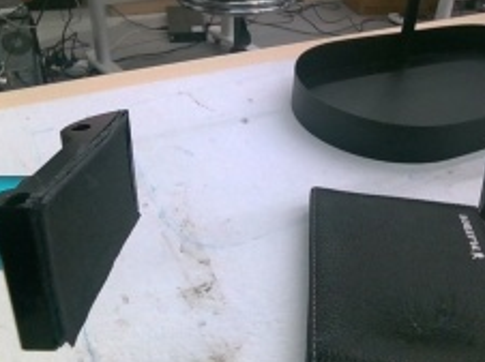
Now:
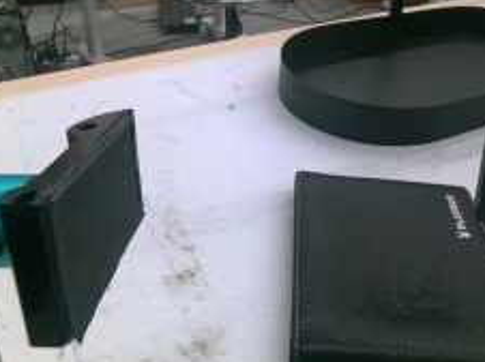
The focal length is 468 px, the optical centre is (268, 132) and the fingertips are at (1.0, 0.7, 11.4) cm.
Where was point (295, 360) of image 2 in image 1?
out of view
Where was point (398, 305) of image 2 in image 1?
[414, 324]
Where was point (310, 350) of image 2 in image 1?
out of view
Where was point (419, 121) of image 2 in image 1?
[431, 138]
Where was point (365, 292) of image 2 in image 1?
[382, 311]
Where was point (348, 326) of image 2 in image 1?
[365, 345]
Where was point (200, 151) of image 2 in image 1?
[215, 163]
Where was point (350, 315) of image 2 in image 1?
[367, 333]
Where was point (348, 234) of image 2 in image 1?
[364, 252]
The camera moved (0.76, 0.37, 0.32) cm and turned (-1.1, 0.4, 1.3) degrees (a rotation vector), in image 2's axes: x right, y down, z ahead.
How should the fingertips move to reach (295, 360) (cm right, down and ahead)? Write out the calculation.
In image 1: out of view, so can't triangulate
Depth by eye: about 17.3 cm
Right of the camera = (x - centre x) * depth / focal length = (295 - 268) * 17.3 / 468 = 1.0 cm
Down from the camera = (y - centre y) * depth / focal length = (360 - 132) * 17.3 / 468 = 8.4 cm
Offset = (right, down, depth) - fingertips = (1.0, 8.4, 17.3) - (1.0, 0.7, 11.4) = (0.0, 7.7, 5.9) cm
Between the fingers? no
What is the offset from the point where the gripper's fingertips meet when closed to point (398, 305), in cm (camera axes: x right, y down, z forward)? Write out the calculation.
In image 1: (414, 324)
Lens distortion: small, but the parallax is too slight for a reliable depth
Depth by eye: about 19.1 cm
Right of the camera = (x - centre x) * depth / focal length = (398 - 268) * 19.1 / 468 = 5.3 cm
Down from the camera = (y - centre y) * depth / focal length = (305 - 132) * 19.1 / 468 = 7.1 cm
Offset = (right, down, depth) - fingertips = (5.3, 7.1, 19.1) - (1.0, 0.7, 11.4) = (4.3, 6.4, 7.7) cm
Between the fingers? no
